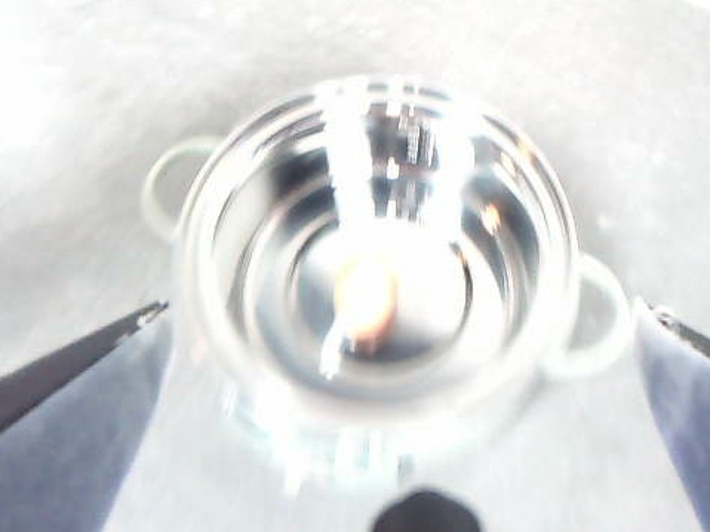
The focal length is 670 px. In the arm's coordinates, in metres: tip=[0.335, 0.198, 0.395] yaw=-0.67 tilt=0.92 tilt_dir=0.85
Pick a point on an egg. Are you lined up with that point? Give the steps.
Egg: at (365, 295)
Spot straight below the gripper: (377, 515)
Error right in the picture ≈ -0.015 m
Error up in the picture ≈ 0.146 m
Picture right, in the arm's axes = (cos(yaw), sin(yaw)) = (cos(-0.67), sin(-0.67)) = (0.784, -0.621)
Picture up, in the arm's axes = (-sin(yaw), cos(yaw)) = (0.621, 0.784)
Move = error right × picture right + error up × picture up = -0.015 × (0.784, -0.621) + 0.146 × (0.621, 0.784) = (0.079, 0.124) m
New position = tip + move = (0.335, 0.198) + (0.079, 0.124) = (0.414, 0.322) m
Length of the move = √(0.079² + 0.124²) = 0.147 m
Lined up (within 0.02 m)? 0.147 ≥ 0.02, so no
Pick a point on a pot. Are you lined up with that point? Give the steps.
Pot: at (199, 268)
Spot straight below the gripper: (377, 515)
Error right in the picture ≈ -0.112 m
Error up in the picture ≈ 0.117 m
Picture right, in the arm's axes = (cos(yaw), sin(yaw)) = (cos(-0.67), sin(-0.67)) = (0.784, -0.621)
Picture up, in the arm's axes = (-sin(yaw), cos(yaw)) = (0.621, 0.784)
Move = error right × picture right + error up × picture up = -0.112 × (0.784, -0.621) + 0.117 × (0.621, 0.784) = (-0.015, 0.161) m
New position = tip + move = (0.335, 0.198) + (-0.015, 0.161) = (0.320, 0.359) m
Length of the move = √((-0.015)² + 0.161²) = 0.162 m
Lined up (within 0.02 m)? 0.162 ≥ 0.02, so no
